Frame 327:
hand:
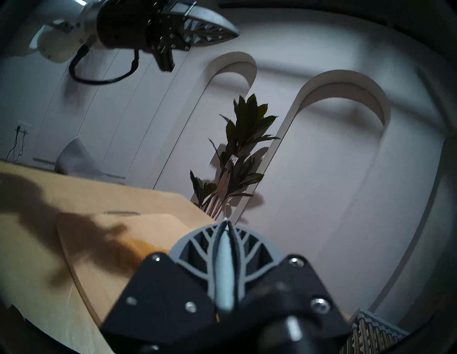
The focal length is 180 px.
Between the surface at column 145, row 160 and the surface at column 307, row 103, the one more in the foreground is the surface at column 307, row 103.
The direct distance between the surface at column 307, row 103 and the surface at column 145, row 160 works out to 2.09 m.
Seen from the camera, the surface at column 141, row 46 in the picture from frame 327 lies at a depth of 0.19 m.
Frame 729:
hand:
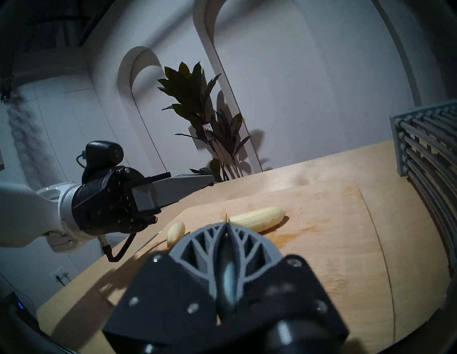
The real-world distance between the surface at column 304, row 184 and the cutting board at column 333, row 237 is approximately 0.18 m.
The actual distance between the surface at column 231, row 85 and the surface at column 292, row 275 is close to 1.74 m.
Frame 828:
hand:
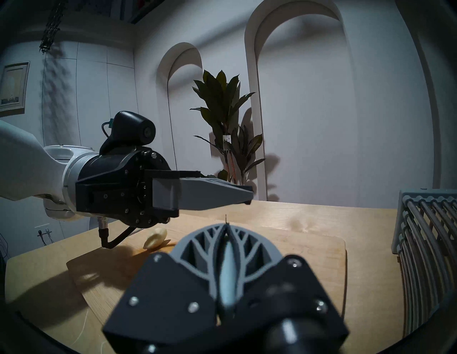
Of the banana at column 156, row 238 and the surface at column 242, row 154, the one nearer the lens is the banana at column 156, row 238.
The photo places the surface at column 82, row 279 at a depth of 0.19 m.
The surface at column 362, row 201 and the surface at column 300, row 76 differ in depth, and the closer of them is the surface at column 362, row 201.
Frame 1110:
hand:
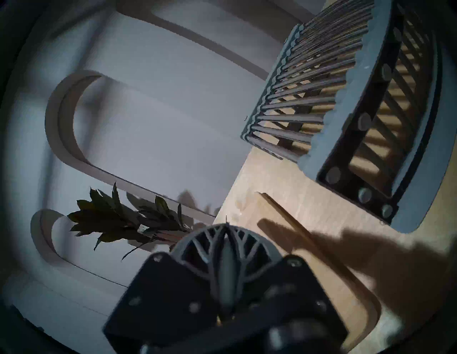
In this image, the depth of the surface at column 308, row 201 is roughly 0.21 m.
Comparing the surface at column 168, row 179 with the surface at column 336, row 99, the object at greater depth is the surface at column 168, row 179.
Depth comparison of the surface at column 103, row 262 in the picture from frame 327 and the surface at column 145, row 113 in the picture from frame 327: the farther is the surface at column 145, row 113 in the picture from frame 327.
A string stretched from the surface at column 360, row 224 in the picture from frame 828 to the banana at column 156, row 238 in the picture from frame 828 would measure 0.36 m.
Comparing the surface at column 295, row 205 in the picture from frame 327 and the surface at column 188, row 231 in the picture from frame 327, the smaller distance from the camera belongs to the surface at column 188, row 231 in the picture from frame 327.
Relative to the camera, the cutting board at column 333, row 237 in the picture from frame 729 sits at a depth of 0.16 m.
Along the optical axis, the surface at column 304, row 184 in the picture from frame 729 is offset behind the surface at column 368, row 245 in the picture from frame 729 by 0.20 m.
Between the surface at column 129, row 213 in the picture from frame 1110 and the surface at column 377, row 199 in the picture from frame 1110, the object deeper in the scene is the surface at column 129, row 213 in the picture from frame 1110.
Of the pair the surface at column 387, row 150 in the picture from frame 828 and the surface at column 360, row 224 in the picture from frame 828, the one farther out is the surface at column 387, row 150 in the picture from frame 828.
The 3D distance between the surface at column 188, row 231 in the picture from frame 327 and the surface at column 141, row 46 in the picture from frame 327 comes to 0.35 m.
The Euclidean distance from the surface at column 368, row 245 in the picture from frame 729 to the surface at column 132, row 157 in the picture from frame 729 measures 2.63 m.
